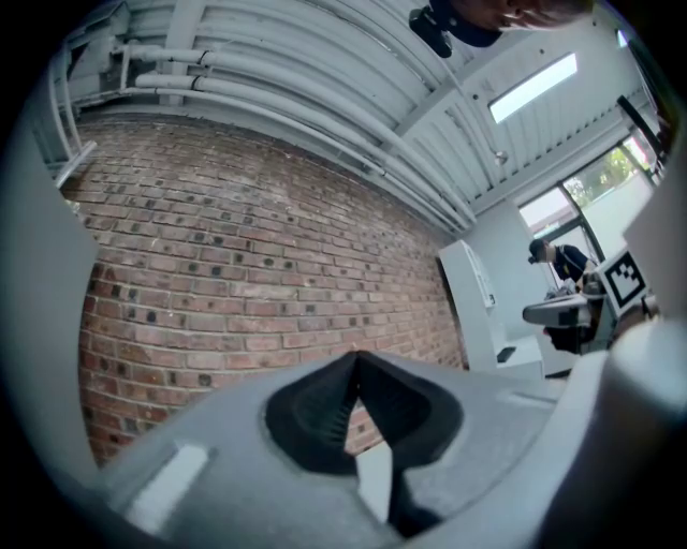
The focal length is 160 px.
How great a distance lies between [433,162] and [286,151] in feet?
5.105

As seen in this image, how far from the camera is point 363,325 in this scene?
0.721 m

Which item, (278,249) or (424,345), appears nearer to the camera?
(278,249)

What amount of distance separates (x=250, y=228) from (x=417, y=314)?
3.377 feet

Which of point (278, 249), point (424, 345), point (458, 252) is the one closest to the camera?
point (278, 249)

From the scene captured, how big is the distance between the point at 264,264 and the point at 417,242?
49.42 inches

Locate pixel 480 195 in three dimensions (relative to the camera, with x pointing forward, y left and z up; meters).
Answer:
(2.020, -2.034, 1.181)

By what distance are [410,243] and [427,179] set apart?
100.1cm

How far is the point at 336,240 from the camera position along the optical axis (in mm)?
826

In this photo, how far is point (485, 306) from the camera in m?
1.062

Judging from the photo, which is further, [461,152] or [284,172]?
[461,152]

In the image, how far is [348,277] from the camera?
30.74 inches

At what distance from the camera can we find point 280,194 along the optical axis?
0.730 m

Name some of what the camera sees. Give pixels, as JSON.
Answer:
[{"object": "window", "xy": [608, 173]}, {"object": "ceiling light panel", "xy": [535, 88]}]

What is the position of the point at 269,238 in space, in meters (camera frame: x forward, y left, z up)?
(0.617, 0.331, 0.131)

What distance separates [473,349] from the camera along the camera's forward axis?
3.489 ft

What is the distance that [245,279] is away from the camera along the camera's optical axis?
0.507 m

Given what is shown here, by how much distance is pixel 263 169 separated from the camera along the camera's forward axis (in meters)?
0.721
